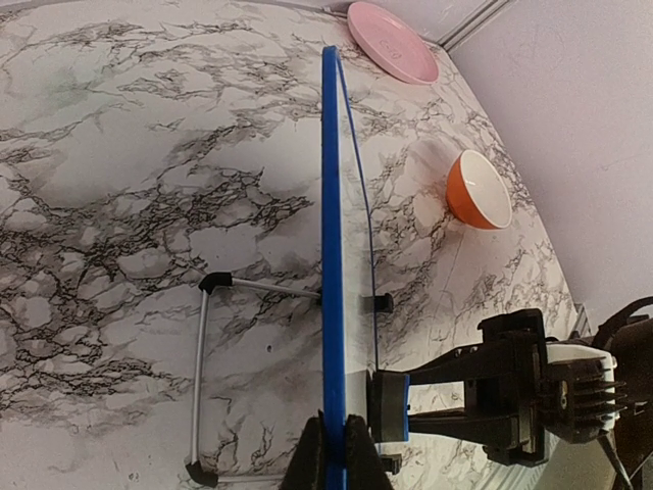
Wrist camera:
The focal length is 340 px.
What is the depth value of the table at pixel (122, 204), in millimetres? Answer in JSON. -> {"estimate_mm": 230}
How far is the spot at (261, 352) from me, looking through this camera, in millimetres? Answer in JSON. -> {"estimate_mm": 255}
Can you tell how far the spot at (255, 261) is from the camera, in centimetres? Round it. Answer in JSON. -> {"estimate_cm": 28}
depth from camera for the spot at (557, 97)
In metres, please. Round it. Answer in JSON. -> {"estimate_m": 0.60}
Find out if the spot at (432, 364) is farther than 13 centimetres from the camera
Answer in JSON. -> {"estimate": true}
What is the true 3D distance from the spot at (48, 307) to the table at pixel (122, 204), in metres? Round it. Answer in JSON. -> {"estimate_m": 0.10}
